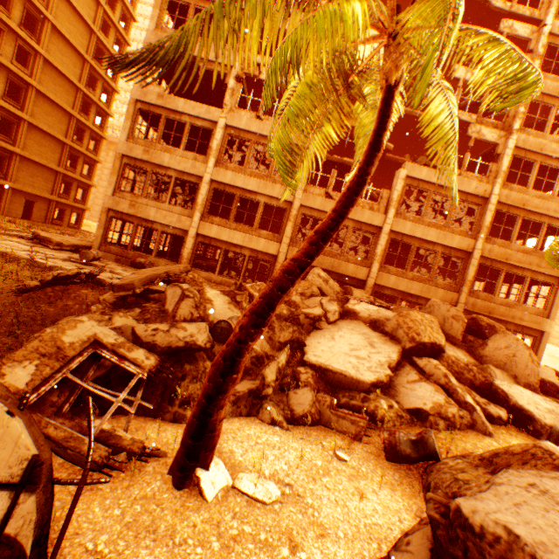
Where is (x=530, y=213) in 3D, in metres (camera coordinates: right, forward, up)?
(13.52, 15.05, 3.55)

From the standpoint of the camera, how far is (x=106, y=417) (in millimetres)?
3221

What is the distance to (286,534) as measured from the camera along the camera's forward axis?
109 inches

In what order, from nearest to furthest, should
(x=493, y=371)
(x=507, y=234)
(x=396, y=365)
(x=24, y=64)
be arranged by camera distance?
1. (x=396, y=365)
2. (x=493, y=371)
3. (x=507, y=234)
4. (x=24, y=64)

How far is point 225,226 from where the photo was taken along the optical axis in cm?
1532

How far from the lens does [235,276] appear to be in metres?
23.0

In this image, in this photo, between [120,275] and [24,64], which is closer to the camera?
[120,275]

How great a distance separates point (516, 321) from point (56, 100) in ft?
138

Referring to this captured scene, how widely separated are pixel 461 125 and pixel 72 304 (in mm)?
24336

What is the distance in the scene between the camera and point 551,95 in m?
14.7

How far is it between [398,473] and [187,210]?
47.7ft

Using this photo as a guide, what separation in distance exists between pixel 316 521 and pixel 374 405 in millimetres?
3762

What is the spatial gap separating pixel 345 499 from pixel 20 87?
37.0 meters

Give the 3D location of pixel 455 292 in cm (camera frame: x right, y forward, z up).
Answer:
(961, 1527, -69)

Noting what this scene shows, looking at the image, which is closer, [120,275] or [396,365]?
[396,365]

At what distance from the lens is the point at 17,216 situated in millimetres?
27234

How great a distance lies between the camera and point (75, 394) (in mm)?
3422

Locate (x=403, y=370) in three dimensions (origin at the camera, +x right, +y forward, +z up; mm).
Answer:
(3562, 8055, -2630)

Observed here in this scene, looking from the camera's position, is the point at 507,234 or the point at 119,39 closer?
the point at 507,234

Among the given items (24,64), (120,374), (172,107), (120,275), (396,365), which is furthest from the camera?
(24,64)

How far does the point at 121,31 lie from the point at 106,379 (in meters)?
44.9

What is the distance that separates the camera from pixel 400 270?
15.3 metres

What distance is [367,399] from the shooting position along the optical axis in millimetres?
6570
